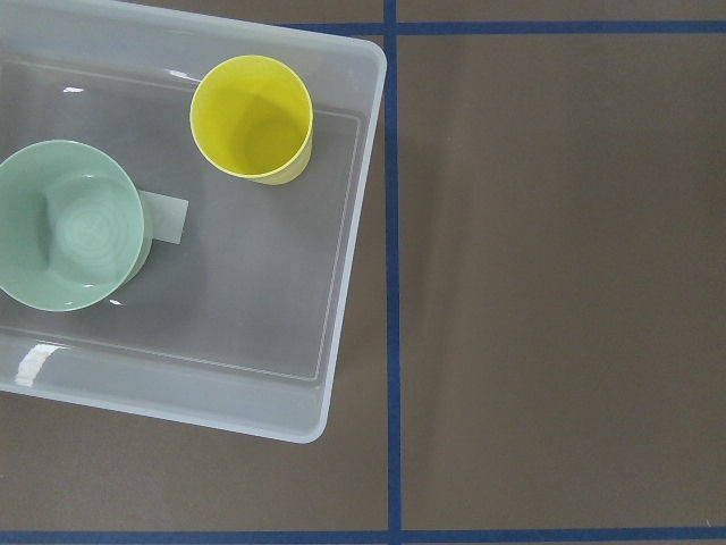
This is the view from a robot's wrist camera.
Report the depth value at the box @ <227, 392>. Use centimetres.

37.9

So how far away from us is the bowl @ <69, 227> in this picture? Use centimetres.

41.2

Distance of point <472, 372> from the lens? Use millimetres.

410

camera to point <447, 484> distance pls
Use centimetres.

41.0

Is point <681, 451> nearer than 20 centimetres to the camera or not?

no

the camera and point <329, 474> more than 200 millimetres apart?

yes

